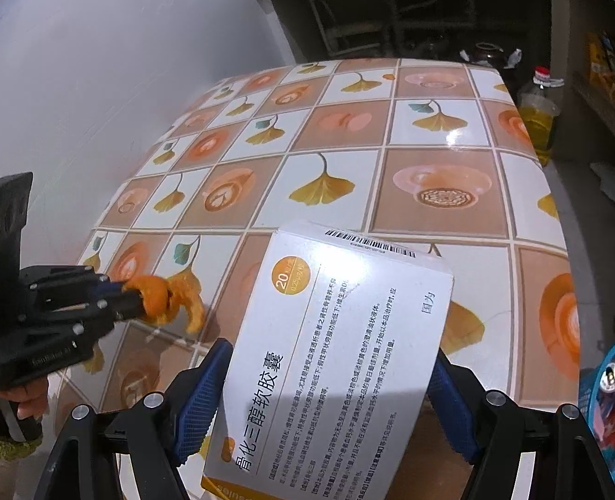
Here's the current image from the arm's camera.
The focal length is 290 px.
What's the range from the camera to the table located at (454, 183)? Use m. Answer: 0.183 m
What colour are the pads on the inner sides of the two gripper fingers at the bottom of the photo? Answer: The pads are blue.
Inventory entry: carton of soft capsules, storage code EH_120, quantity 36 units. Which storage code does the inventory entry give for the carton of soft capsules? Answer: The storage code given for the carton is EH_120.
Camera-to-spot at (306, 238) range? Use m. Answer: 0.106 m
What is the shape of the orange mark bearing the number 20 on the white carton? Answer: A circle
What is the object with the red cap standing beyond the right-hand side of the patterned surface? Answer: It is a bottle containing a yellow liquid.
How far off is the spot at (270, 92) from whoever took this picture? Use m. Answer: 0.402 m
